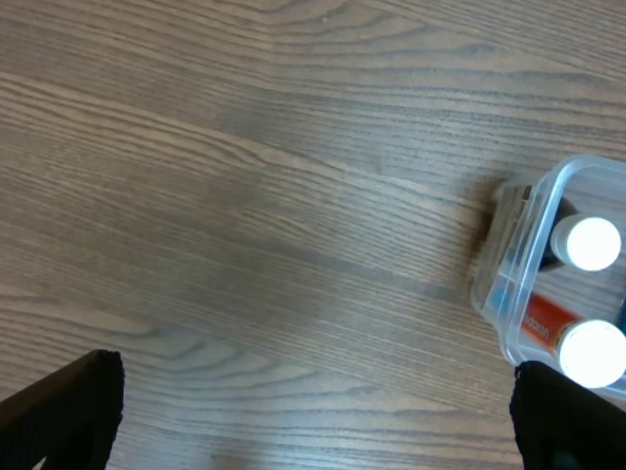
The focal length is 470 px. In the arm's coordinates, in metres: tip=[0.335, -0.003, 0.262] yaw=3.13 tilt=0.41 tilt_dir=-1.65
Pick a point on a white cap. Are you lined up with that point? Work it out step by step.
White cap: pixel (593, 347)
Where the gripper would land: (305, 240)
Error right in the picture ≈ 0.143 m
Error up in the picture ≈ -0.038 m
Picture right, in the arm's axes = (cos(yaw), sin(yaw)) = (cos(3.13), sin(3.13)) = (-1.000, 0.012)
Picture up, in the arm's axes = (-sin(yaw), cos(yaw)) = (-0.012, -1.000)
Move = error right × picture right + error up × picture up = 0.143 × (-1.000, 0.012) + (-0.038) × (-0.012, -1.000) = (-0.143, 0.040) m
Target = tip + move = (0.335, -0.003) + (-0.143, 0.040) = (0.192, 0.037) m
Distance to move = √((-0.143)² + 0.040²) = 0.148 m
Lined up (within 0.02 m)? 0.148 ≥ 0.02, so no
